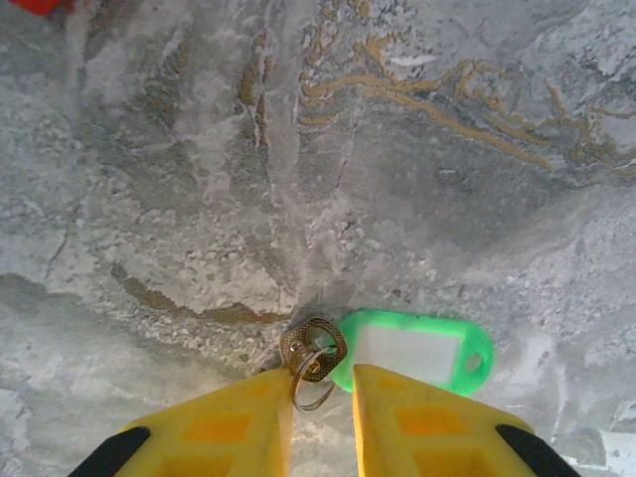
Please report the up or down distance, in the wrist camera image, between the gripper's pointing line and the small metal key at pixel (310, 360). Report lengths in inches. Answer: up 0.3
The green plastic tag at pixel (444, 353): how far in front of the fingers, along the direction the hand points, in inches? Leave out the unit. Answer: 0.4
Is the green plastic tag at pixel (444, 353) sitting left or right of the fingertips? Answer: right
